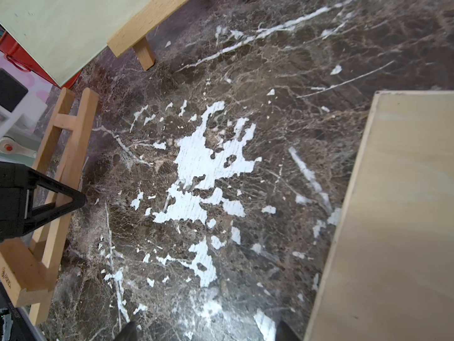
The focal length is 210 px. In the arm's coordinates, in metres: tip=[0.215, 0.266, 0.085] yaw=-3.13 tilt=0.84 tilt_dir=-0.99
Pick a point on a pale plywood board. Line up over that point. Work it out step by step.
Pale plywood board: at (410, 314)
Spot straight below the gripper: (260, 281)
Offset right in the image ≈ 0.085 m
Offset up in the image ≈ -0.008 m
Image right, in the arm's axes = (cos(yaw), sin(yaw)) = (cos(-3.13), sin(-3.13)) = (-1.000, -0.012)
Image up, in the arm's axes = (-sin(yaw), cos(yaw)) = (0.012, -1.000)
Move = offset right × image right + offset up × image up = 0.085 × (-1.000, -0.012) + (-0.008) × (0.012, -1.000) = (-0.085, 0.007) m
Target = tip + move = (0.215, 0.266) + (-0.085, 0.007) = (0.130, 0.273) m
Distance to move = √((-0.085)² + 0.007²) = 0.085 m
Lined up before the move (within 0.02 m)? 0.085 ≥ 0.02, so no
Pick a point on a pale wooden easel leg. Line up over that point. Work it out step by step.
Pale wooden easel leg: at (142, 48)
Spot straight below the gripper: (260, 281)
Offset right in the image ≈ -0.148 m
Offset up in the image ≈ 0.268 m
Image right, in the arm's axes = (cos(yaw), sin(yaw)) = (cos(-3.13), sin(-3.13)) = (-1.000, -0.012)
Image up, in the arm's axes = (-sin(yaw), cos(yaw)) = (0.012, -1.000)
Move = offset right × image right + offset up × image up = -0.148 × (-1.000, -0.012) + 0.268 × (0.012, -1.000) = (0.151, -0.266) m
Target = tip + move = (0.215, 0.266) + (0.151, -0.266) = (0.366, 0.000) m
Distance to move = √(0.151² + (-0.266)²) = 0.306 m
Lined up before the move (within 0.02 m)? 0.306 ≥ 0.02, so no
